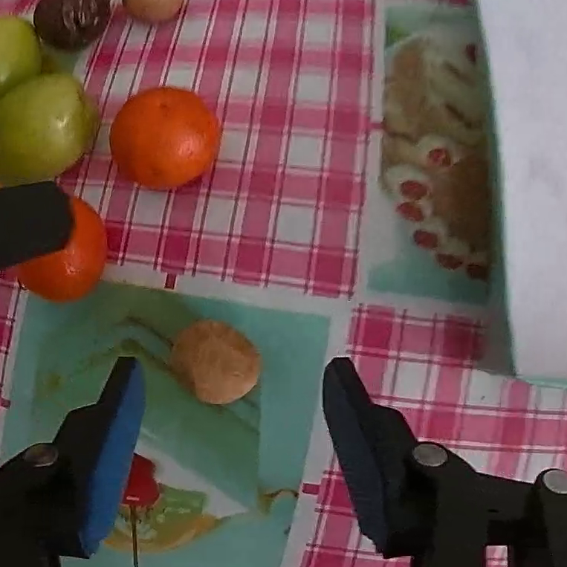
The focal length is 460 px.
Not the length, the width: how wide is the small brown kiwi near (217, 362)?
Roughly 0.028m.
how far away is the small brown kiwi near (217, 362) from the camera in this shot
Roughly 0.132m.
